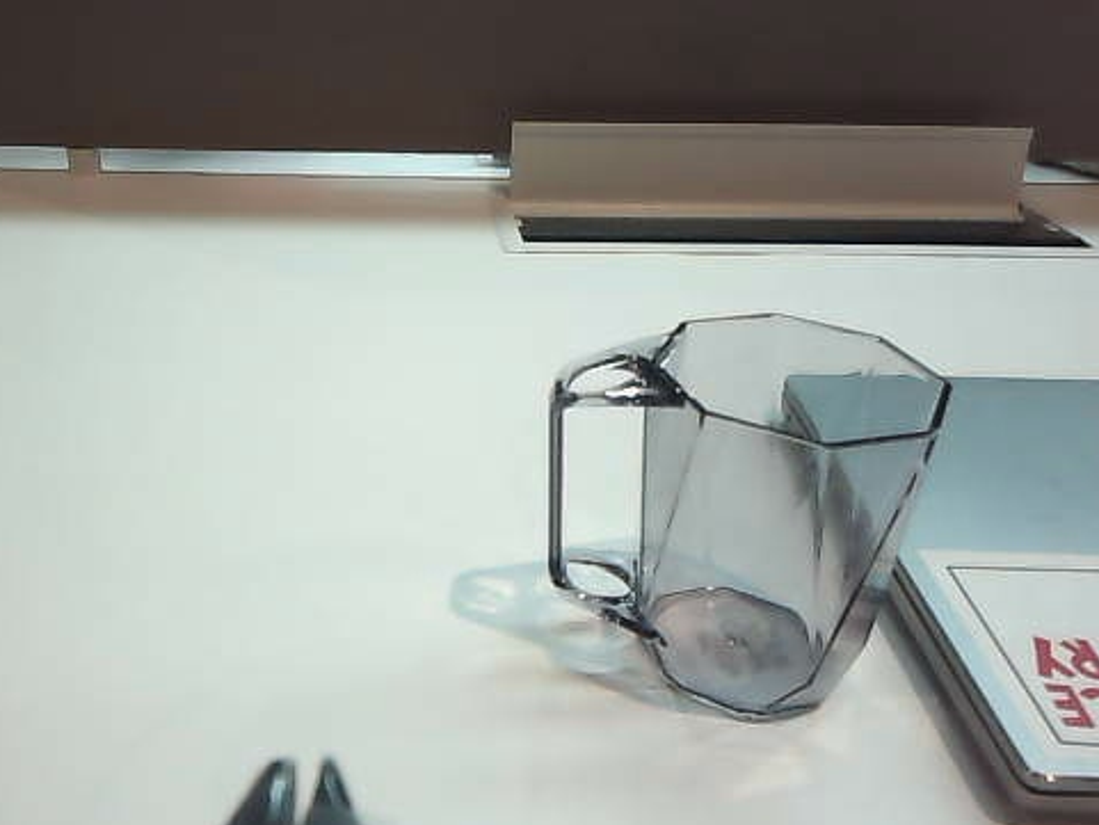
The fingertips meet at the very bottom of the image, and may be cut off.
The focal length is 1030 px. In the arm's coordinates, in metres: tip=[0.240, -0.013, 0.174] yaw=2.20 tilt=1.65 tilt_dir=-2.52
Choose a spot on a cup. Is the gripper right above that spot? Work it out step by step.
Cup: pixel (739, 599)
Spot straight below the gripper: below the picture
Offset right in the picture ≈ 0.104 m
Offset up in the picture ≈ 0.174 m
Picture right, in the arm's axes = (cos(yaw), sin(yaw)) = (cos(2.20), sin(2.20)) = (-0.589, 0.808)
Picture up, in the arm's axes = (-sin(yaw), cos(yaw)) = (-0.808, -0.589)
Move = offset right · picture right + offset up · picture up = 0.104 · (-0.589, 0.808) + 0.174 · (-0.808, -0.589) = (-0.202, -0.018) m
Goal = tip + move = (0.240, -0.013) + (-0.202, -0.018) = (0.038, -0.031) m
Distance to move = √((-0.202)² + (-0.018)²) = 0.203 m
Lined up (within 0.02 m)? 0.203 ≥ 0.02, so no
